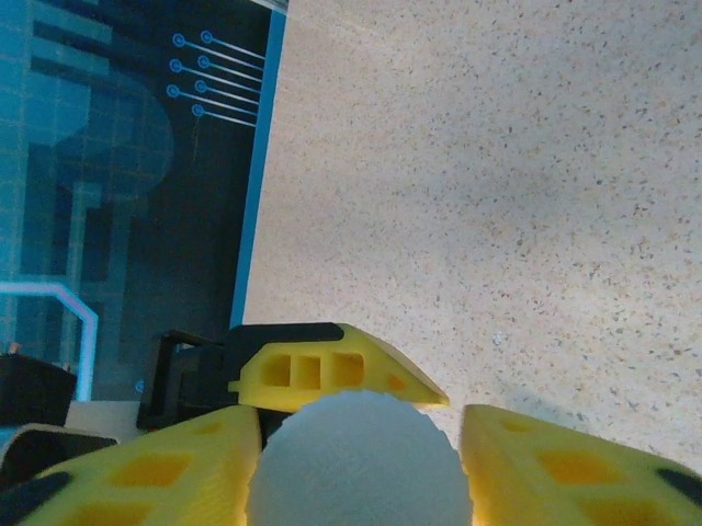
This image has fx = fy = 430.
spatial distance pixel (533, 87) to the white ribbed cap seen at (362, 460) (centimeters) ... 30.3
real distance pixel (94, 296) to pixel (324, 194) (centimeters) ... 38.5
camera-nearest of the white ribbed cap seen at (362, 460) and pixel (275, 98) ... white ribbed cap seen at (362, 460)
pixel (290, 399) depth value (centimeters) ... 13.2
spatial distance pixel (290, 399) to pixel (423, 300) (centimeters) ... 25.5
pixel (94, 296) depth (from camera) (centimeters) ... 62.6
